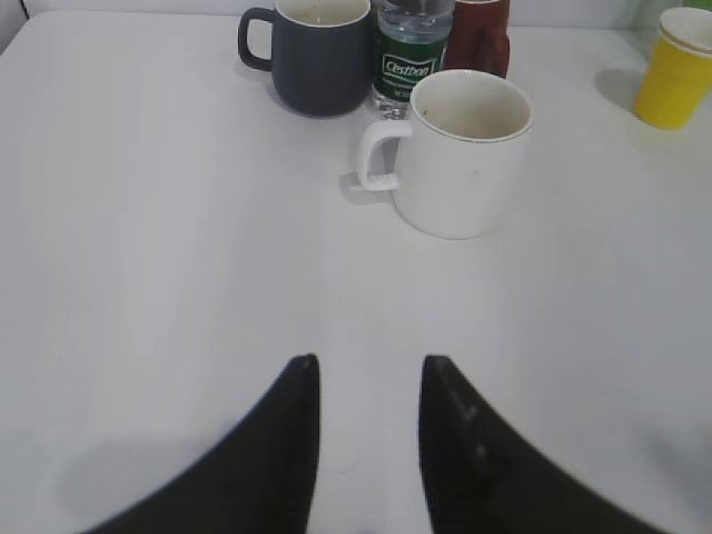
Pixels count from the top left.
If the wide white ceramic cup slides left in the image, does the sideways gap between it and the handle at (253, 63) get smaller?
yes
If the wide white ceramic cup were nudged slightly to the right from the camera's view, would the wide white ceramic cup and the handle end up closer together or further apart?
further apart
